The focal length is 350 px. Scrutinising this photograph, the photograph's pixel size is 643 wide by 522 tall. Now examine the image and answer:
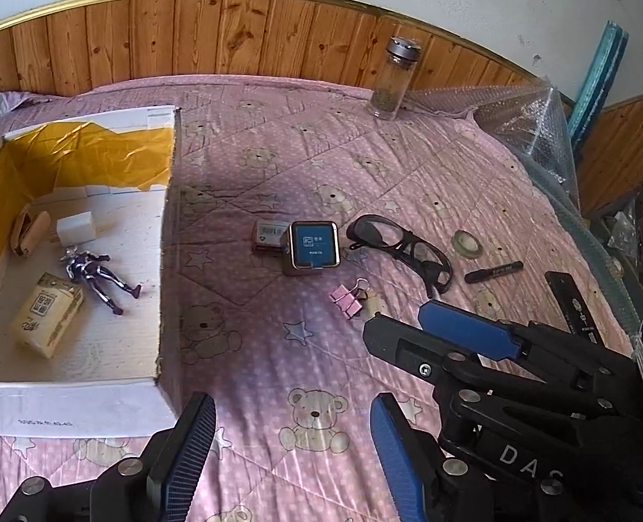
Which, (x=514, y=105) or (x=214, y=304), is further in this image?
(x=514, y=105)

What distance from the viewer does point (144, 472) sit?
64 millimetres

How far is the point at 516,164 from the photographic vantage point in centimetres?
75.4

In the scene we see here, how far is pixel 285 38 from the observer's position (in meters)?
0.62

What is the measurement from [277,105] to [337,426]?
0.58 metres

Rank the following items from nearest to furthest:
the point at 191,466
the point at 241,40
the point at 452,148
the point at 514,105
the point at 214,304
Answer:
the point at 191,466 < the point at 214,304 < the point at 241,40 < the point at 452,148 < the point at 514,105

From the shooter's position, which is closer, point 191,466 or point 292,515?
point 191,466

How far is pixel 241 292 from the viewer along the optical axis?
33.9 centimetres

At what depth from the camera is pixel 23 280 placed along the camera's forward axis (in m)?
0.28

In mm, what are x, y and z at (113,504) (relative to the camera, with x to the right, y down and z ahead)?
(-44, 51, 51)

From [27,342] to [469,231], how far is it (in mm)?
582

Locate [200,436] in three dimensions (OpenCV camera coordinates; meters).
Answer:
(-0.037, 0.053, 0.091)

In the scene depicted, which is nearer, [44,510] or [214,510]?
[44,510]

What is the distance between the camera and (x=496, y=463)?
78 millimetres

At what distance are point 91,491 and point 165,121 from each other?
14.63 inches

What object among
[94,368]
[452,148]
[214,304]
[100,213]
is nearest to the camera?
[94,368]

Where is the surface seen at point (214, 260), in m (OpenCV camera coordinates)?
(-0.113, -0.002, 0.356)

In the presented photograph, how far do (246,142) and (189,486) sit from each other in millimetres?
517

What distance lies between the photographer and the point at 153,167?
37.8 centimetres

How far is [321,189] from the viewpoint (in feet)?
1.56

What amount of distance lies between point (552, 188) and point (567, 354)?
0.85 metres

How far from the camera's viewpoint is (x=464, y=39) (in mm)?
675

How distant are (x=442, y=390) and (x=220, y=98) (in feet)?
2.17
